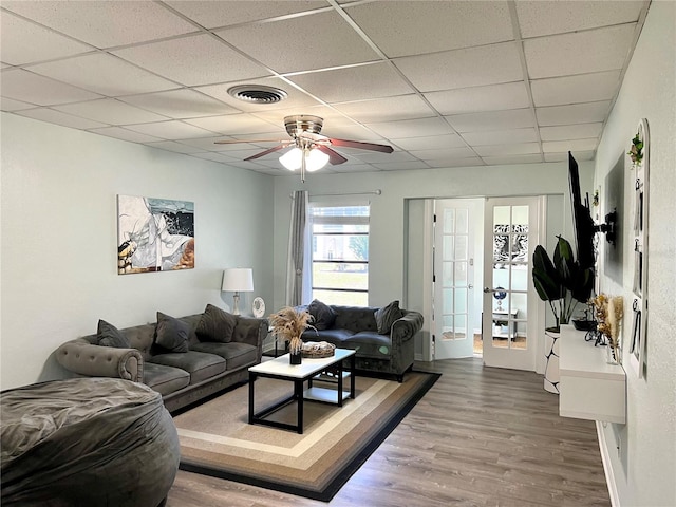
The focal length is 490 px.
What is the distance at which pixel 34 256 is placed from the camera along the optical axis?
13.0 ft

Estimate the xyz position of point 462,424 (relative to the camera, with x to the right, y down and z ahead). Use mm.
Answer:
(1090, 1498, 4320)

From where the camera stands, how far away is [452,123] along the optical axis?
13.0 ft

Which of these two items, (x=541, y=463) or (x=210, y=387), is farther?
(x=210, y=387)

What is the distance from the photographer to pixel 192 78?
2934 mm

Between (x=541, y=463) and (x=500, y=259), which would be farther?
(x=500, y=259)

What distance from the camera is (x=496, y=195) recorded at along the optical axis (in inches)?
243

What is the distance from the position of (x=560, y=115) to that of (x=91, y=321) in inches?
170

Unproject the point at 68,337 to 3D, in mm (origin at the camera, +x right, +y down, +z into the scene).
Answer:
(-2330, 725, 4246)

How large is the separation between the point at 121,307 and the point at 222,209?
1.92 metres

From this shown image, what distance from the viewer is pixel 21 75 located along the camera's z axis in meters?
2.91

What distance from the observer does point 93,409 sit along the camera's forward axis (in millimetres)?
2885

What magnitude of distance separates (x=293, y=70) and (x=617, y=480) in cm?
300

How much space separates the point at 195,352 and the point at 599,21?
171 inches

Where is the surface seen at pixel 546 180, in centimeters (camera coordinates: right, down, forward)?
(251, -88, 592)

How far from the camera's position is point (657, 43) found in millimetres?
1804

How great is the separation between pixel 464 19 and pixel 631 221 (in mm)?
1256

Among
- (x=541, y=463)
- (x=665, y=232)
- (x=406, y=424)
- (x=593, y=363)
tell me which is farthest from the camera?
(x=406, y=424)

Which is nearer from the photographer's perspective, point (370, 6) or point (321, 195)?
point (370, 6)

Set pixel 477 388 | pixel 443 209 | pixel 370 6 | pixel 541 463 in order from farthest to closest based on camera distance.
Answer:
pixel 443 209, pixel 477 388, pixel 541 463, pixel 370 6

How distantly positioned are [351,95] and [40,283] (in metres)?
2.92

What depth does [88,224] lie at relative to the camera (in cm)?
443

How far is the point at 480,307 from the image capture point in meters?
8.55
